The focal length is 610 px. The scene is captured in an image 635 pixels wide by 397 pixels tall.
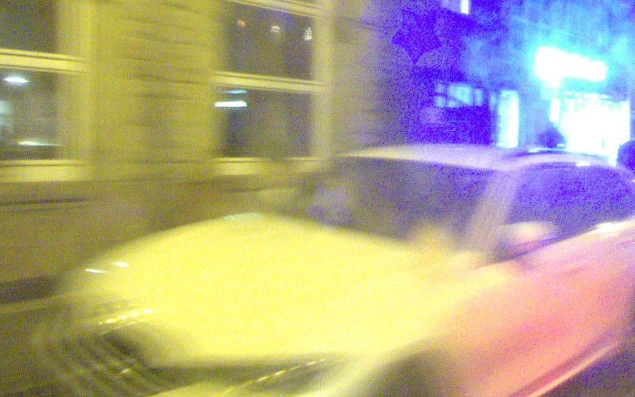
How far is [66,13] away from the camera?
218 inches

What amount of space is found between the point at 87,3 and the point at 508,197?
4.07 m

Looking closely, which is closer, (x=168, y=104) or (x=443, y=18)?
(x=168, y=104)

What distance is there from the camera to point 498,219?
13.9ft

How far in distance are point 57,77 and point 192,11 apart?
4.79 ft

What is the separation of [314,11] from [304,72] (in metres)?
0.76

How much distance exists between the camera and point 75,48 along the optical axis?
5.45 metres

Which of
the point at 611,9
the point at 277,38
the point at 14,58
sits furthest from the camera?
the point at 611,9

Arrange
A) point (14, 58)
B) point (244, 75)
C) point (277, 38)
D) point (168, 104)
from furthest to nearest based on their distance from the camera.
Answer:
point (277, 38), point (244, 75), point (168, 104), point (14, 58)

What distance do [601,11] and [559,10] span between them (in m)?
5.95

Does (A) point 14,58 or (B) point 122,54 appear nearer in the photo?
(A) point 14,58

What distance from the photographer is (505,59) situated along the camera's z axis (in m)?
19.3

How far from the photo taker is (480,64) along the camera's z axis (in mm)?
19350

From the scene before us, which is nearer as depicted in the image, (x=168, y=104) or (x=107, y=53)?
(x=107, y=53)

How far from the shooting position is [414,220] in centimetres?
457

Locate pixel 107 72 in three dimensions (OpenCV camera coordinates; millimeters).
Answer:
(-1926, -1105, 5364)

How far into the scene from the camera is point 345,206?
451 cm

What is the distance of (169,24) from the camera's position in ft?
18.8

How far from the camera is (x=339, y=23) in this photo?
7588 mm

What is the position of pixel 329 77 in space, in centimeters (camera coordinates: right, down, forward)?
(15, -150, 780)

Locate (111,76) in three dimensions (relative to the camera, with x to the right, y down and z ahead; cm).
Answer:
(-189, -107, 538)

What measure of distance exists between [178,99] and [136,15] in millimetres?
875

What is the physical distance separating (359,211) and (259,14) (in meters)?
5.22
